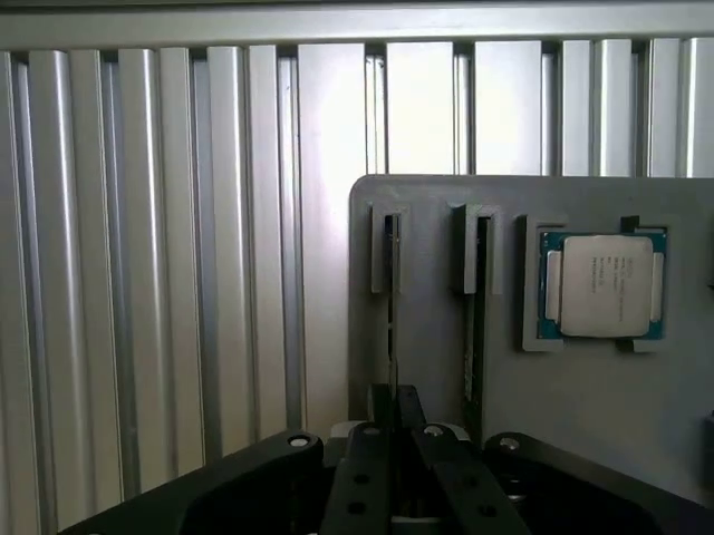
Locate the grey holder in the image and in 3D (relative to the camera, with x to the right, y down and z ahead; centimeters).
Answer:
(580, 401), at (10.0, 5.8, 19.5)

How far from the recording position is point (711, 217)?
19.1 centimetres

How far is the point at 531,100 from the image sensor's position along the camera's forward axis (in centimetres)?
19.7

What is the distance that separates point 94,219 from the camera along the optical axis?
0.654 feet

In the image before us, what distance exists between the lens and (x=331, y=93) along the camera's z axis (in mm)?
197

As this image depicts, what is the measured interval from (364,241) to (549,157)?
93 millimetres

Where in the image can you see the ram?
(391,312)

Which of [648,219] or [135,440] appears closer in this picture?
[648,219]

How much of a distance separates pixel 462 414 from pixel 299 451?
0.117 metres

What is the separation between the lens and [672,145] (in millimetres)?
198

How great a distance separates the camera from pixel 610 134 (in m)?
0.198

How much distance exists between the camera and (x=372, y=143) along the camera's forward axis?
19.9 cm

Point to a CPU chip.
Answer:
(602, 285)

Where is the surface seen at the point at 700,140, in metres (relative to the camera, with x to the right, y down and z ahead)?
(0.157, -0.060, 0.198)

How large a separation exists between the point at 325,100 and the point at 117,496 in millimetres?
207

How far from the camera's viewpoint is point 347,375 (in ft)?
0.653

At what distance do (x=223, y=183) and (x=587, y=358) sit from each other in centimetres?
18.1

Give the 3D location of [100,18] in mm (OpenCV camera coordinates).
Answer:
(-114, -114, 195)
